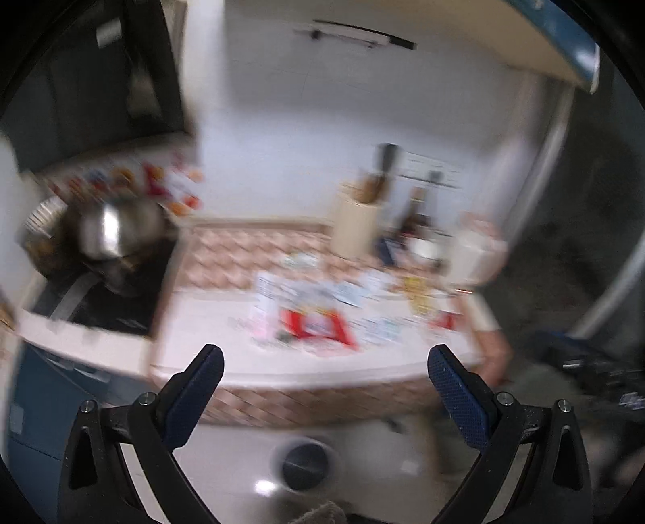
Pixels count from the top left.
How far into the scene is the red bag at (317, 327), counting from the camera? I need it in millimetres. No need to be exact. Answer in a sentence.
I'd estimate 605 millimeters.
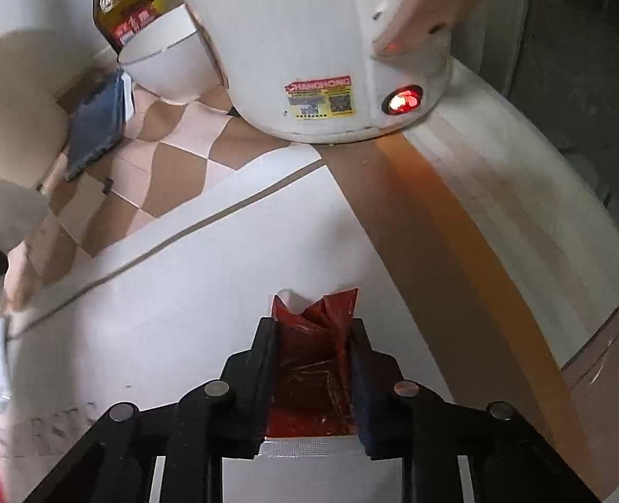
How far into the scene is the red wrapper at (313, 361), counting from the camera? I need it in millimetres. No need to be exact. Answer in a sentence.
I'd estimate 112 millimeters.
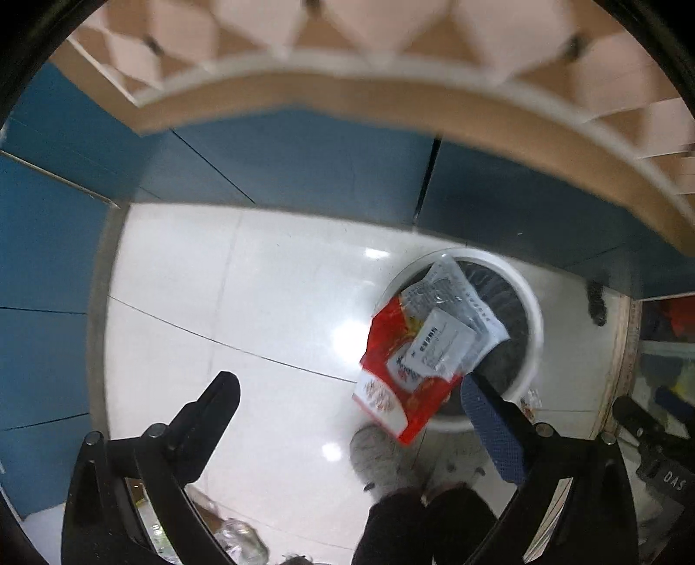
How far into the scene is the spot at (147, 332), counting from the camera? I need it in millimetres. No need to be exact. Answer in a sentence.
I'd estimate 644 millimeters.
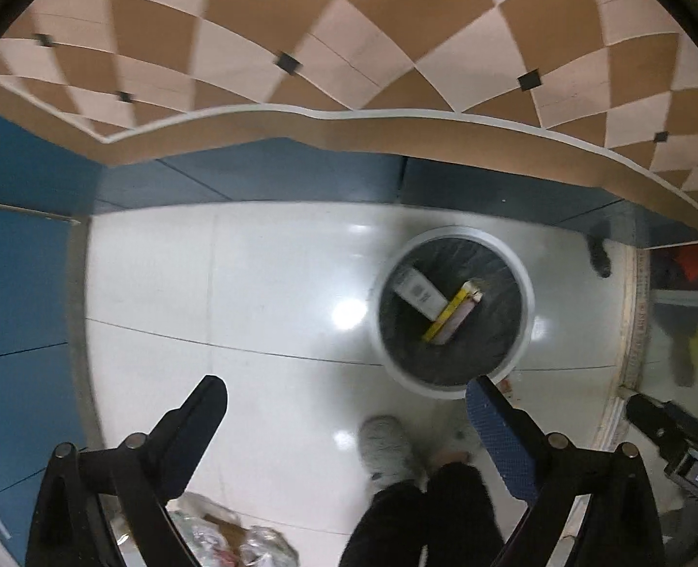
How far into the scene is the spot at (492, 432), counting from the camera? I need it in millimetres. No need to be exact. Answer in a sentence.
I'd estimate 86 millimeters.
